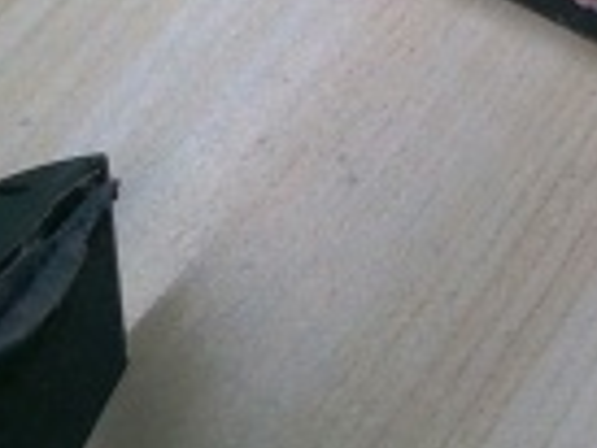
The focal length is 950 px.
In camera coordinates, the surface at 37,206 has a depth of 7.9 centimeters.
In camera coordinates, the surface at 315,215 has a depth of 11.0 centimeters.
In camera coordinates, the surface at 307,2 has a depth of 12.3 centimeters.
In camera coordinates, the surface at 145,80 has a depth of 12.0 centimeters.
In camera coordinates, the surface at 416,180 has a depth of 11.0 centimeters.
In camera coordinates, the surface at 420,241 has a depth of 10.7 centimeters.
